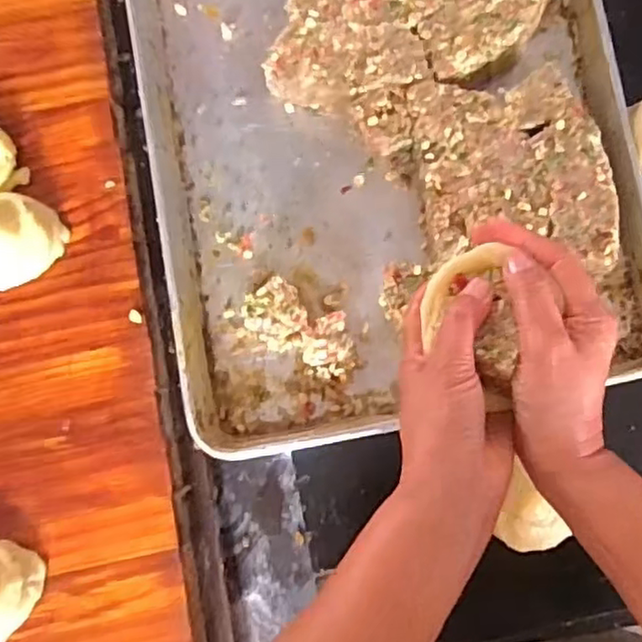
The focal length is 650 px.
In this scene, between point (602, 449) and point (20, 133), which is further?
point (20, 133)

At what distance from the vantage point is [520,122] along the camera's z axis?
1.701 feet

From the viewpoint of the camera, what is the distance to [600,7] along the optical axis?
1.714ft

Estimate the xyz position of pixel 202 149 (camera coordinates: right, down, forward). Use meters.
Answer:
(-0.102, -0.153, 0.599)

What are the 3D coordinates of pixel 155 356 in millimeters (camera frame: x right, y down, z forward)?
(-133, 29, 576)

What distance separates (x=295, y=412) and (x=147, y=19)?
37.3cm

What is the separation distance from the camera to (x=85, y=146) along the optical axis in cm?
59.5

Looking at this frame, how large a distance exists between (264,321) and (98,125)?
22.5cm

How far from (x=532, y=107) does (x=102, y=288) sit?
0.388 metres

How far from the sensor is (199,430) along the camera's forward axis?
53.3cm

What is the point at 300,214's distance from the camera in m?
0.590

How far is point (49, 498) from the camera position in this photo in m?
0.570

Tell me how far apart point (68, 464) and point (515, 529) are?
365mm

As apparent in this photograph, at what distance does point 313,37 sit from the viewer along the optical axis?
545mm

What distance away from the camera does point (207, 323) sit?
57.8cm

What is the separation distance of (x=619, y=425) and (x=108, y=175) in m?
0.491

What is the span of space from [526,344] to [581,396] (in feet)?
0.132

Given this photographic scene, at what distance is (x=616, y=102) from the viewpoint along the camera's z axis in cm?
51.9

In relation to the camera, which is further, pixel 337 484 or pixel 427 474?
pixel 337 484

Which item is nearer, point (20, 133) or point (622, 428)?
point (622, 428)

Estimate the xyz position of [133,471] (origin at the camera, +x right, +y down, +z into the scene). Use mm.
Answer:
(-145, 120, 561)

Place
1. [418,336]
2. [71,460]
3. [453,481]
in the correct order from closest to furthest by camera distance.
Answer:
[453,481] → [418,336] → [71,460]

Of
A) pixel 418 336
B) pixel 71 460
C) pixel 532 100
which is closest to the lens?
pixel 418 336
